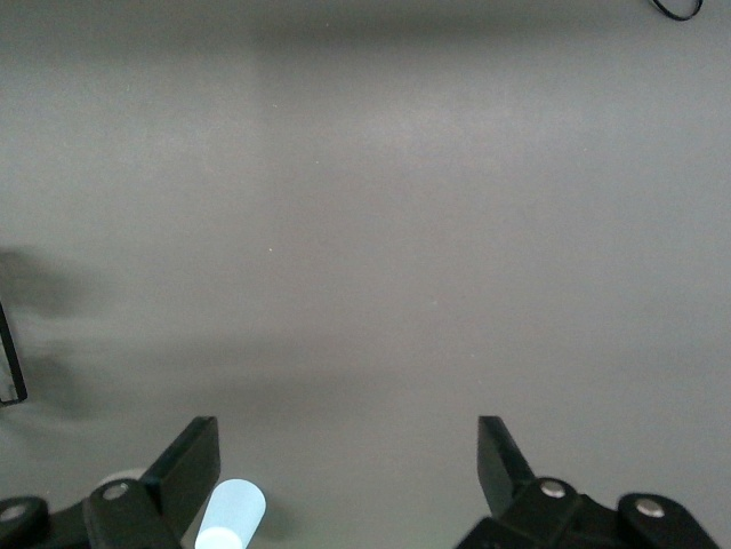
> Find the depth of the surface at x=318, y=386. In centimetres, please. A rough figure will do. Write numbers in words.
fifty-eight centimetres
> Depth reading at the surface at x=554, y=350, in centimetres? A rough figure will do. Write numbers in words.
fifty-eight centimetres
> Looking at this photo, what's the depth of the surface at x=157, y=116, in centimetres? A rough figure will do. Write numbers in words.
fifty-two centimetres
> distance from camera to the surface at x=519, y=301, in centimetres? A rough figure will do. Write numbers in words.
fifty-seven centimetres
> How much distance separates the camera from the surface at x=399, y=209, in centimetres? A rough figure will do. Write numbers in words.
fifty-four centimetres
> Determine the distance from the surface at x=318, y=386 to the surface at x=669, y=95. In centimetres, please. A rough figure will do. Write numbers in words.
fifty-six centimetres
